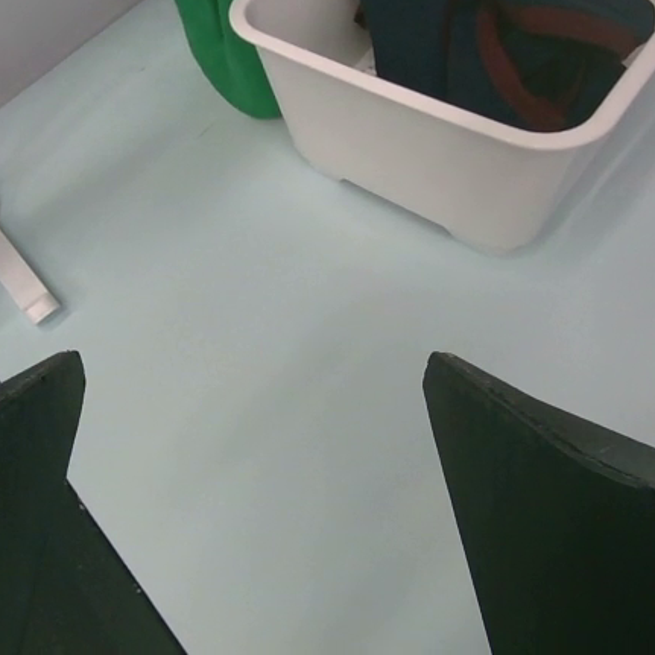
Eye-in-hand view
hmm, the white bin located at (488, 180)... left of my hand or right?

Right, as far as I can tell.

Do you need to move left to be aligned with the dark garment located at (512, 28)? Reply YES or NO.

NO

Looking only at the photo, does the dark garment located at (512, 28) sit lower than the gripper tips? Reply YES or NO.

NO.

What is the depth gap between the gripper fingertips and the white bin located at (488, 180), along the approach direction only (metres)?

That'd be 0.222 m.

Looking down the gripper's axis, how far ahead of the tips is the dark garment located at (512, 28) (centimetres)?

About 35.9 cm along the axis.

